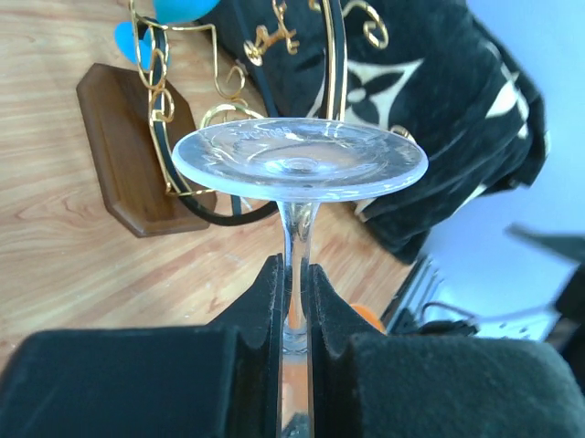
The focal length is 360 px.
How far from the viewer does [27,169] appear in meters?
0.335

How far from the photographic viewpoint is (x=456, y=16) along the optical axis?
49.5 centimetres

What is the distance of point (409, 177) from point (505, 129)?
537mm

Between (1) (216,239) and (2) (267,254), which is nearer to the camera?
(1) (216,239)

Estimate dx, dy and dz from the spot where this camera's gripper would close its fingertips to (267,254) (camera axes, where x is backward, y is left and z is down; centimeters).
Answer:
(-36.2, 4.3, 2.7)

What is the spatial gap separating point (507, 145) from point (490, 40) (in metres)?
0.178

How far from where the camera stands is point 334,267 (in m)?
0.606

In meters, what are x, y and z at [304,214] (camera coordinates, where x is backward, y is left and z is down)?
(-0.115, -0.002, -0.002)

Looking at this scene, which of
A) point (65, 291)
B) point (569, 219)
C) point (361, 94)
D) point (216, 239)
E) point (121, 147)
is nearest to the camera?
point (65, 291)

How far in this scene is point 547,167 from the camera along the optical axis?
681 millimetres

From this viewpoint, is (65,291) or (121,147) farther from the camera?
(121,147)

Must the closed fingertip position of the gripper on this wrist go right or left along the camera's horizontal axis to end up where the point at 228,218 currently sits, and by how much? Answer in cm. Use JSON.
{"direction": "left", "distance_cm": 6.6}

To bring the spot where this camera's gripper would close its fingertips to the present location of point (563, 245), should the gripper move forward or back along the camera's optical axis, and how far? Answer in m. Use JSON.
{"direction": "forward", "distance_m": 0.074}

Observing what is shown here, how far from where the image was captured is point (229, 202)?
49.6cm

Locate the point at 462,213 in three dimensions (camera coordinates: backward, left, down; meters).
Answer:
(-0.803, -0.372, -0.019)

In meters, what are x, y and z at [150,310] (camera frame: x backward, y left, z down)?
(-0.371, 0.154, 0.092)

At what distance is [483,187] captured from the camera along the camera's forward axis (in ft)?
2.091

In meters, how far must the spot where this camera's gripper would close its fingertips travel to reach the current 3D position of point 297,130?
0.059

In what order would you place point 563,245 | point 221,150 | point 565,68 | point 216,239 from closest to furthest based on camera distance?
point 221,150 → point 563,245 → point 216,239 → point 565,68

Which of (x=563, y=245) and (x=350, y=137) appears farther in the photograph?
(x=563, y=245)

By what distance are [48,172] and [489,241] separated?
2.675 feet

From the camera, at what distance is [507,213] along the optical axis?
75.2 cm

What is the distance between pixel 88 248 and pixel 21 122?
5.48 inches

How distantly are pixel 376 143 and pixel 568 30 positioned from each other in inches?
26.65

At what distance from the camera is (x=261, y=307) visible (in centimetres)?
9.2

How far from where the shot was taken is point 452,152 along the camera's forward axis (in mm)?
533

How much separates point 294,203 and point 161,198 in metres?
0.334
